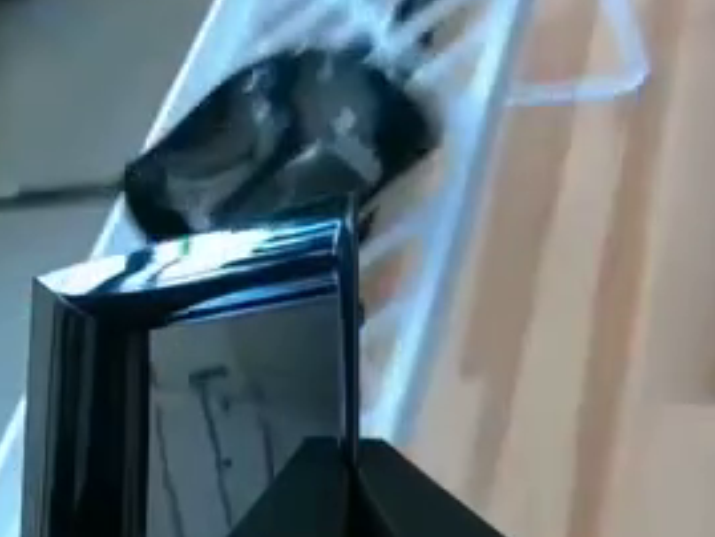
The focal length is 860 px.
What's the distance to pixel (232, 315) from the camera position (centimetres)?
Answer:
Maybe 12.5 centimeters.
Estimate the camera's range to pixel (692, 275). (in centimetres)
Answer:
It's about 36.1 centimeters away.
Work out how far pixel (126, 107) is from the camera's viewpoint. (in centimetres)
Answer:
Pixel (126, 107) sits about 262.1 centimeters away.
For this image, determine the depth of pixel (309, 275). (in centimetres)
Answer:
Looks like 11.8 centimeters.
